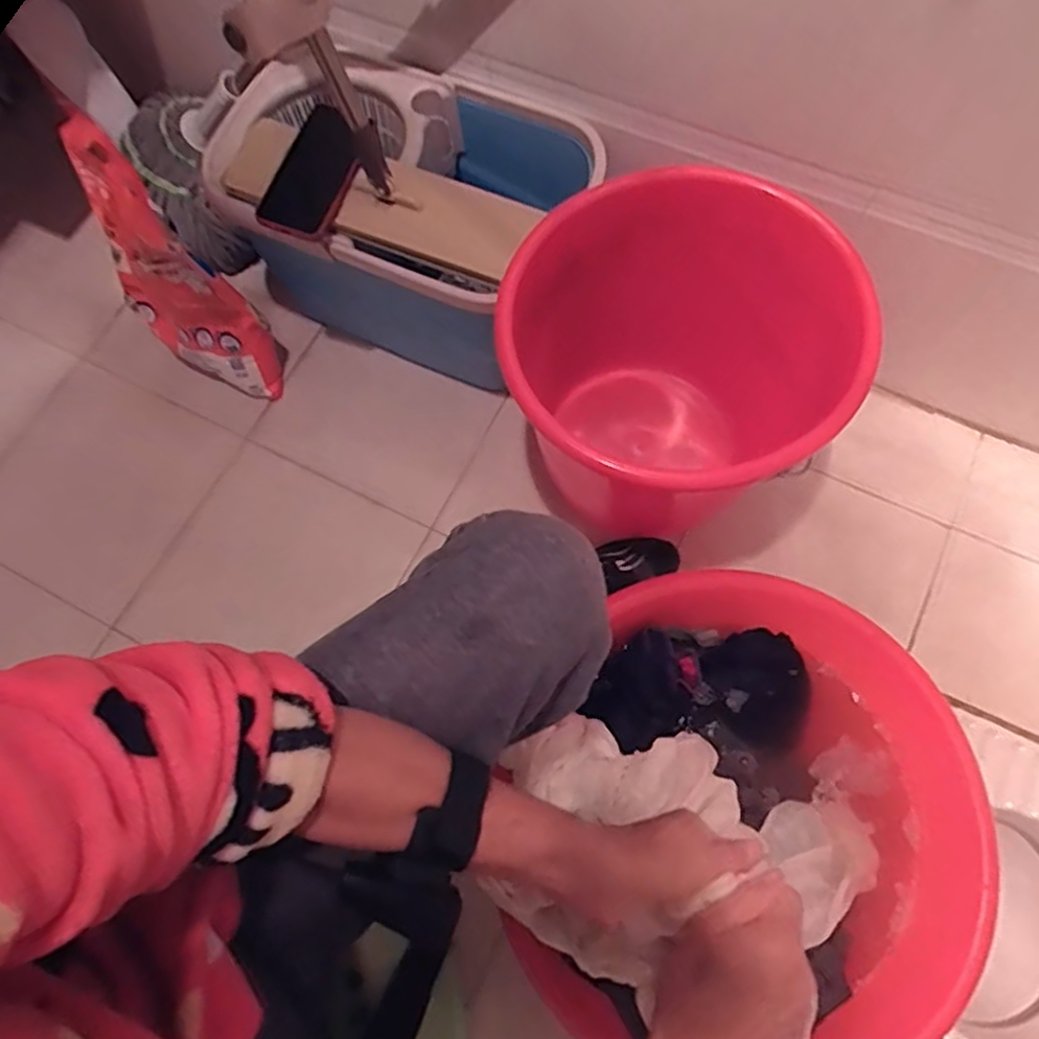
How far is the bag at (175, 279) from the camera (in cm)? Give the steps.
Edge pixels: (58, 131), (282, 394)
Actual size ≈ 44.0 cm
Apparent size = sqrt((282 - 58)^2 + (394 - 131)^2) = 345 px
Focal length ≈ 690 px
Distance = focal length * actual size / apparent size = 690 * 44.0 / 345 = 88.0 cm
